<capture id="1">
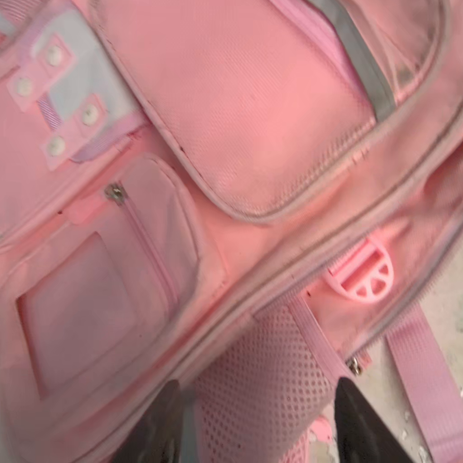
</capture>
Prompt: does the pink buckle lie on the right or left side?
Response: Right.

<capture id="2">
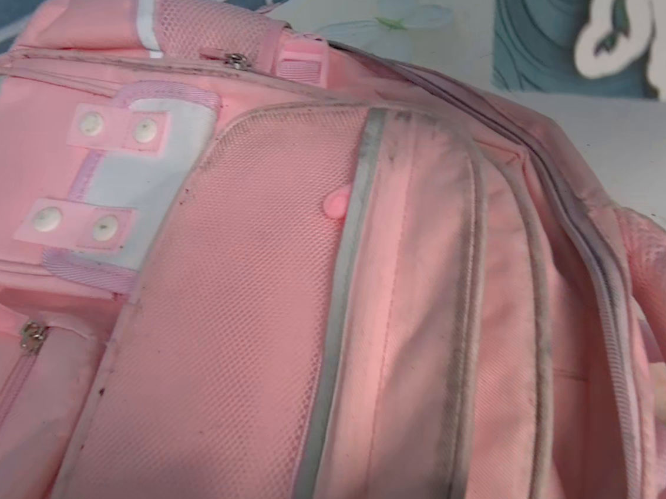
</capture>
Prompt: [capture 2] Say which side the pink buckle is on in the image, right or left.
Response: Left.

